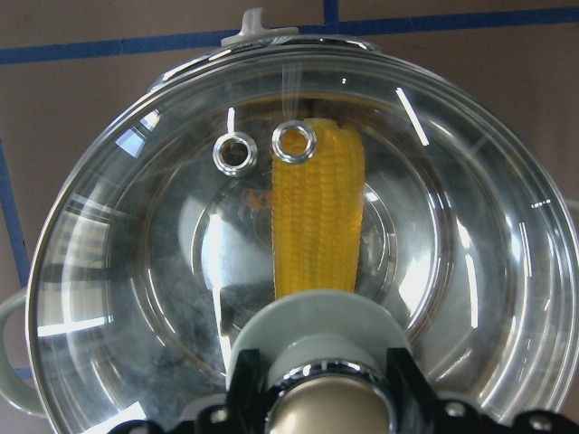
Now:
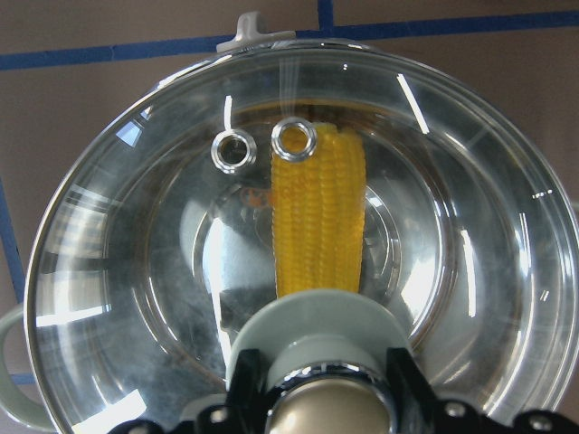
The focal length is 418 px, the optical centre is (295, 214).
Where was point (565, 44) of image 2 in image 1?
[564, 40]
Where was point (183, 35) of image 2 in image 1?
[190, 30]
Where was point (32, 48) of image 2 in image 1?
[41, 42]
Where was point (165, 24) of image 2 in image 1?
[172, 19]
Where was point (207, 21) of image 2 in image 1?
[214, 16]
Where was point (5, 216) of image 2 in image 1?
[12, 209]
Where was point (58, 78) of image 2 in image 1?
[66, 71]
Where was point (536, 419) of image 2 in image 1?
on the gripper
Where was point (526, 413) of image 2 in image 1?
on the gripper
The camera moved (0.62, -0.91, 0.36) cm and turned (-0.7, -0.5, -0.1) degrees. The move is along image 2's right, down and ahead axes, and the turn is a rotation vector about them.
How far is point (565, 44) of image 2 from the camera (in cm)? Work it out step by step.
Same point in image 1: (564, 40)
Lens distortion: small
Without the rotation = (564, 40) rotated by (0.7, 0.5, 0.1) degrees = (571, 33)
Parallax in y = 33 - 44 = -11 px
Pixels from centre = 33 - 214 = -181 px
Depth = (focal length · move down - pixels from centre · move ahead) / parallax = (418 · (-0.91) - (-181) · 0.36) / (-11) = (-380.38 - (-65.16)) / (-11) = -315.22 / (-11) = 28.7 cm
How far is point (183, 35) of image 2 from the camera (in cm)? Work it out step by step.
Same point in image 1: (190, 30)
Lens distortion: small
Without the rotation = (190, 30) rotated by (0.7, 0.5, 0.1) degrees = (194, 24)
Parallax in x = 194 - 183 = 11 px
Pixels from centre = 194 - 295 = -101 px
Depth = (focal length · move right - pixels from centre · move ahead) / parallax = (418 · 0.62 - (-101) · 0.36) / 11 = (259.16 - (-36.36)) / 11 = 295.52 / 11 = 26.9 cm
